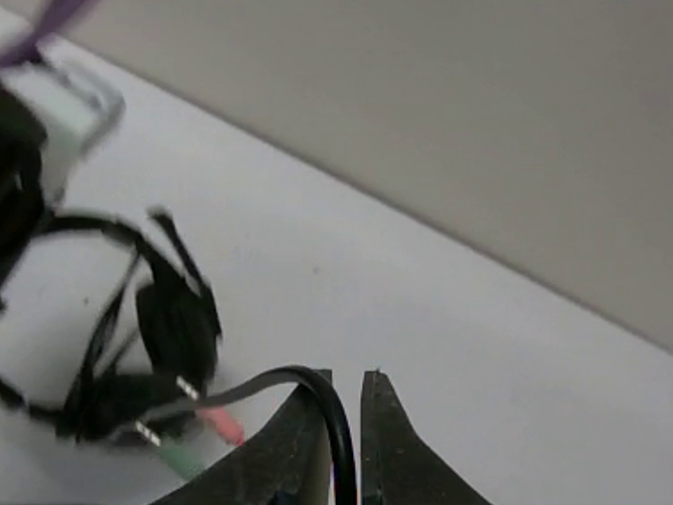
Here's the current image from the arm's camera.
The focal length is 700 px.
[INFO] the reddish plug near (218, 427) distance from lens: 0.58 m
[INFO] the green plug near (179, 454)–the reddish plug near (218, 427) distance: 0.04 m
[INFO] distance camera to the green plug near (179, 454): 0.57 m
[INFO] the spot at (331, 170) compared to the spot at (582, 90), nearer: The spot at (582, 90)
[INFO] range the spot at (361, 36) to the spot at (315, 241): 0.22 m
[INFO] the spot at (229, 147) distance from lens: 0.83 m
